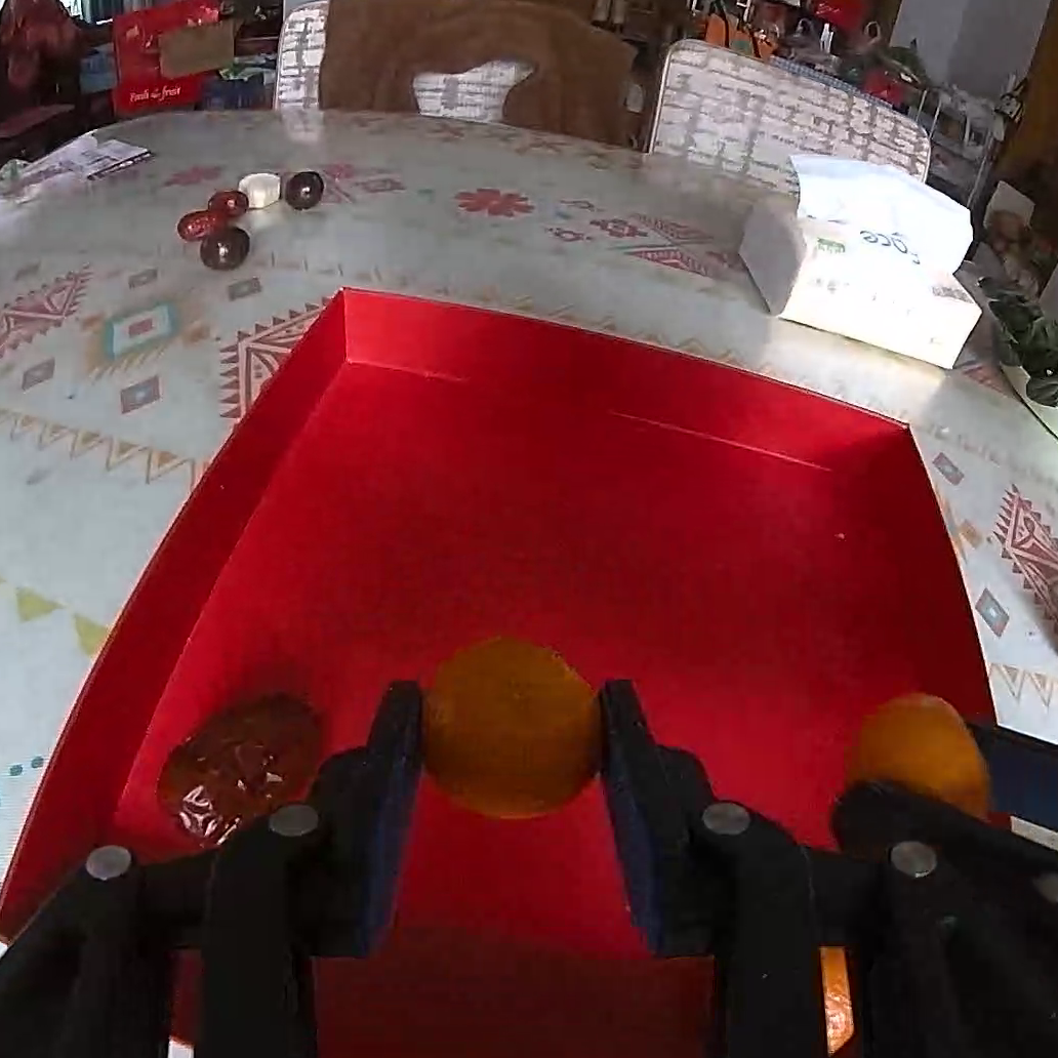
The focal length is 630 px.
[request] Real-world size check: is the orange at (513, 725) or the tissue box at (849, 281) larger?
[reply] the tissue box
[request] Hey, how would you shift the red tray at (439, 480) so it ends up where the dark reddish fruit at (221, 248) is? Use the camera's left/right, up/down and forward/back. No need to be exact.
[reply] left: 13 cm, up: 13 cm, forward: 7 cm
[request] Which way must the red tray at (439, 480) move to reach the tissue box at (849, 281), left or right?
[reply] right
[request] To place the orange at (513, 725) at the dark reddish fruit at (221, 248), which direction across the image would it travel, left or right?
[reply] left
